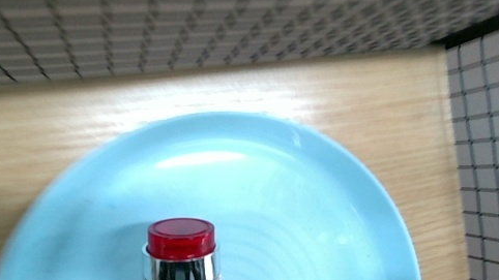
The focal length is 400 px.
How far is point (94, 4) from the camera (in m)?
0.135
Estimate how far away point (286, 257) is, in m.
0.221
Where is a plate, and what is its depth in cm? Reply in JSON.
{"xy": [317, 253], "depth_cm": 22.6}
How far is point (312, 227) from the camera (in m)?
0.224
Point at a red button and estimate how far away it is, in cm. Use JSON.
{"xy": [177, 240], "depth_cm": 13.3}
